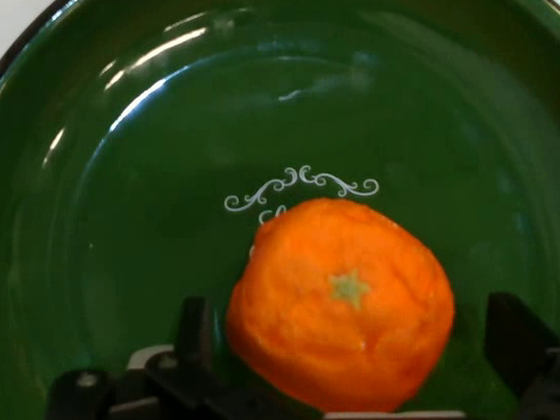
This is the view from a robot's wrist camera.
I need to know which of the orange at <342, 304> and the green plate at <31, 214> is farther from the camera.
the green plate

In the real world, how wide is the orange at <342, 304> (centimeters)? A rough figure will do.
Probably around 6 cm.

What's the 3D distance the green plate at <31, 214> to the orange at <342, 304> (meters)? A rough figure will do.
Approximately 0.11 m.

